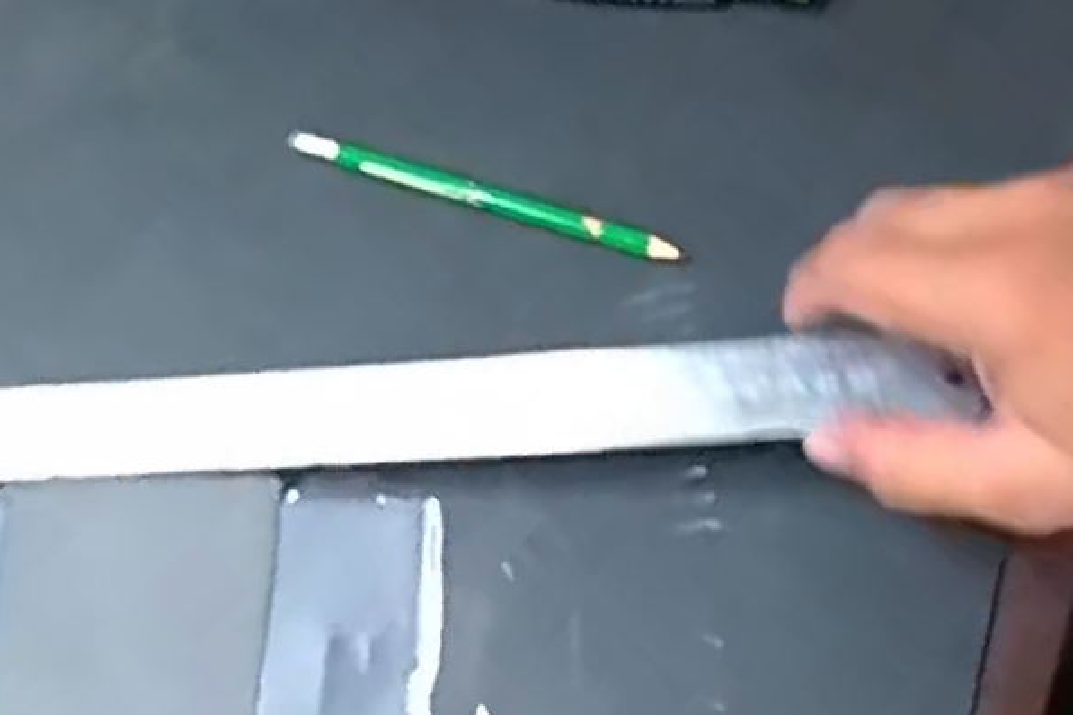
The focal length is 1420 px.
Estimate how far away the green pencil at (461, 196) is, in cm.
46.5
